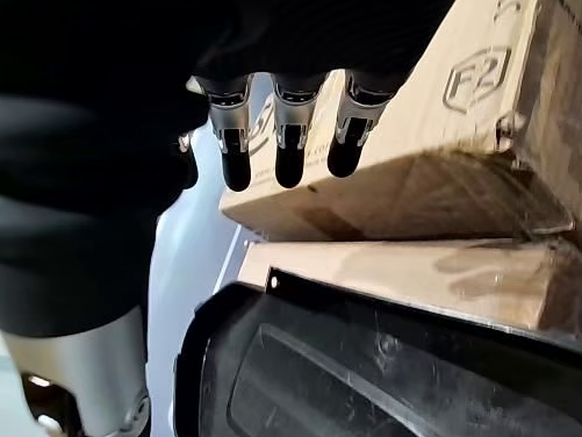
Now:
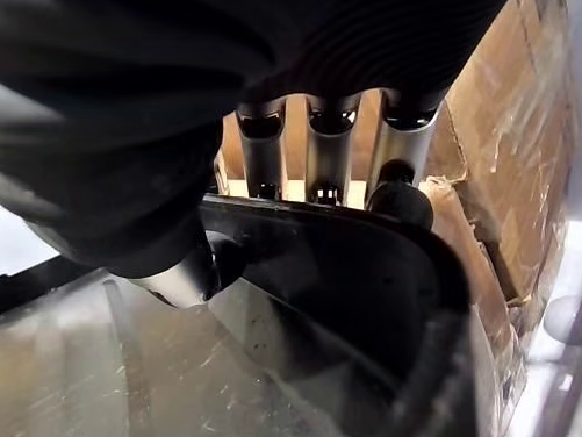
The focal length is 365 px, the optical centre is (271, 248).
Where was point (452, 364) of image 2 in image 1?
on the gripper
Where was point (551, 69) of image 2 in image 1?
out of view
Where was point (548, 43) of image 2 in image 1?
out of view
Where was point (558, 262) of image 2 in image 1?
out of view
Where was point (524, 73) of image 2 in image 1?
out of view
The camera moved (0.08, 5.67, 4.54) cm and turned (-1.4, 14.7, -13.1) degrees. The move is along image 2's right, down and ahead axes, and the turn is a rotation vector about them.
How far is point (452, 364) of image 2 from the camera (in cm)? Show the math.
Same point in image 1: it moves with the camera, so can't triangulate
Estimated depth ≈ 6.0 cm
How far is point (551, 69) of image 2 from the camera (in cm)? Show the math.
Same point in image 1: out of view, so can't triangulate
Estimated depth ≈ 29.7 cm
